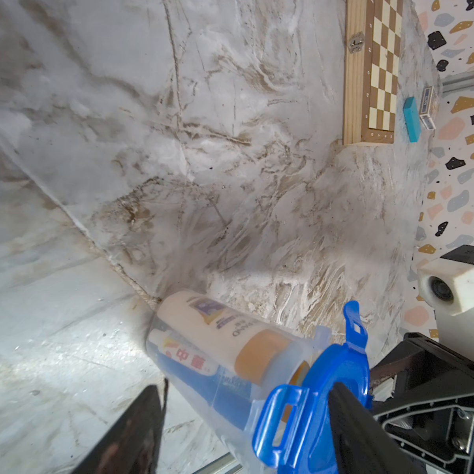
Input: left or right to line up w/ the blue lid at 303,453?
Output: Right.
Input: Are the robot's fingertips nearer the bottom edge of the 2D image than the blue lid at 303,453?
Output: No.
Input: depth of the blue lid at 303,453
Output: Approx. 132 millimetres.
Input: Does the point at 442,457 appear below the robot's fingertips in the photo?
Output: Yes.
